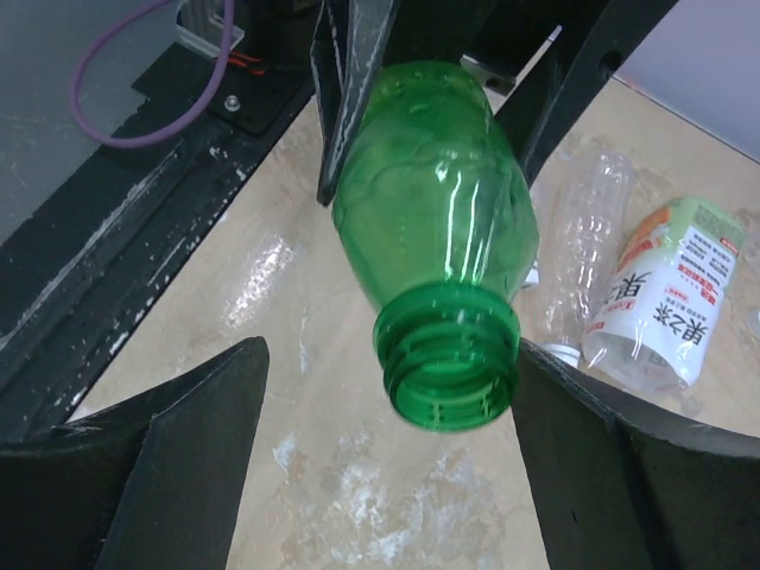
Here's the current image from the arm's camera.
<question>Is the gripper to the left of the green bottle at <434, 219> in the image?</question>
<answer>yes</answer>
